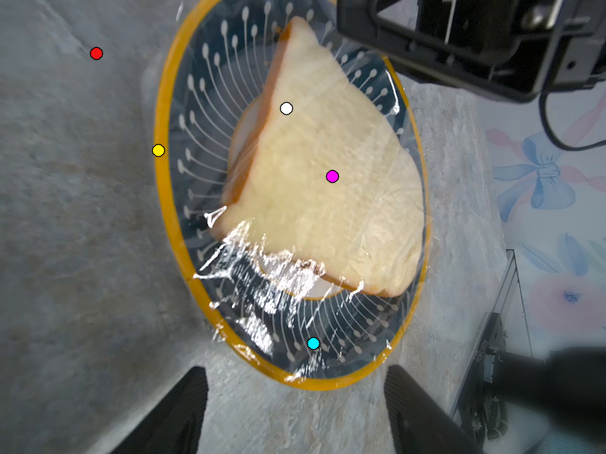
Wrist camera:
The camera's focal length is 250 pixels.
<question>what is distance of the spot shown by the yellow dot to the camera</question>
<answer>82 mm</answer>
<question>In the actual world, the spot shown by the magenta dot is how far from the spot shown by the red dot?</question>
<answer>109 mm</answer>
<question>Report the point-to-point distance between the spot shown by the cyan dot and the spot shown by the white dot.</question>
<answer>107 mm</answer>
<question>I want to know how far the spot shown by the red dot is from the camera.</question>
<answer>102 mm</answer>
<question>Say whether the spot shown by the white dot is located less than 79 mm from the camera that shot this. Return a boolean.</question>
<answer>false</answer>
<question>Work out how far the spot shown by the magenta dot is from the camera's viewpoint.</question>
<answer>125 mm</answer>
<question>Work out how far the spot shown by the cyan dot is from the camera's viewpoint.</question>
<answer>129 mm</answer>
